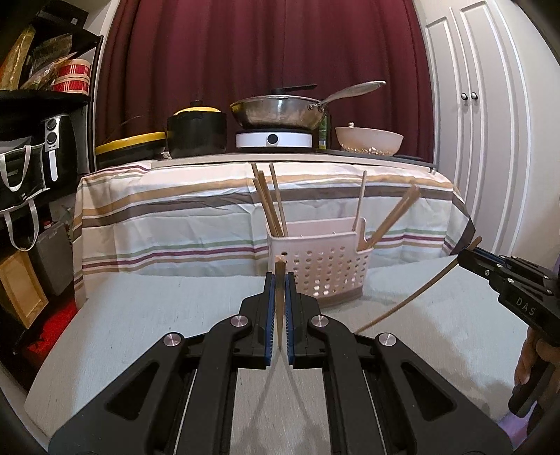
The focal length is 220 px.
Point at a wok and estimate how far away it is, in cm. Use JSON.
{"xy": [279, 109], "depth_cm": 54.2}
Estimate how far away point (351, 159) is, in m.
0.572
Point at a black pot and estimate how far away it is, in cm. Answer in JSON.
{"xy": [197, 131], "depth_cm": 60.1}
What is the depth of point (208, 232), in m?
0.527
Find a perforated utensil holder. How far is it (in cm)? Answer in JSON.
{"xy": [325, 261], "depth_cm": 33.7}
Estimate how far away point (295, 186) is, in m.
0.503
